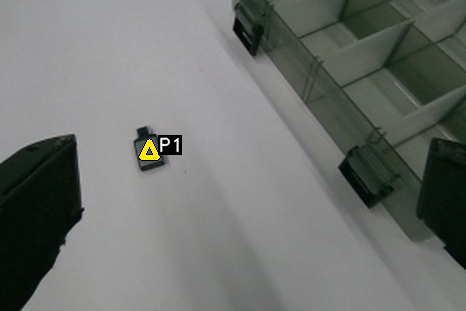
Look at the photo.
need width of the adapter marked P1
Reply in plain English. The adapter marked P1 measures 1.6 centimetres across.
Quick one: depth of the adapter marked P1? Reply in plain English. The distance from the camera to the adapter marked P1 is 20.0 centimetres.
